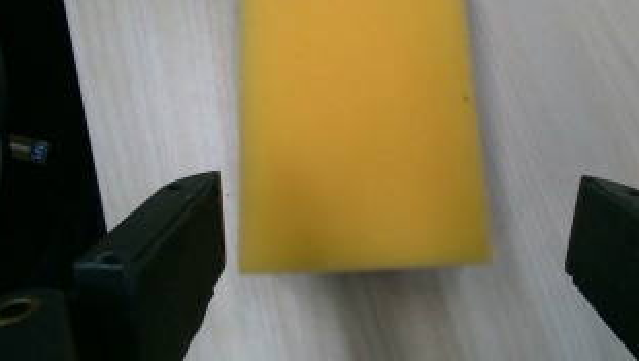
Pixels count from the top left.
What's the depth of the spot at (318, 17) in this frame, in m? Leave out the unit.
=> 0.135
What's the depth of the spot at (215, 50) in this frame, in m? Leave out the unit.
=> 0.172
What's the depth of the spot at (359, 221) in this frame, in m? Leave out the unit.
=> 0.123
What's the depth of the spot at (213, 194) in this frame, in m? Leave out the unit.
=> 0.093
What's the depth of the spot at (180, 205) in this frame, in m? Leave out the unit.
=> 0.083
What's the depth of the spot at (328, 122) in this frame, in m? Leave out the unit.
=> 0.129
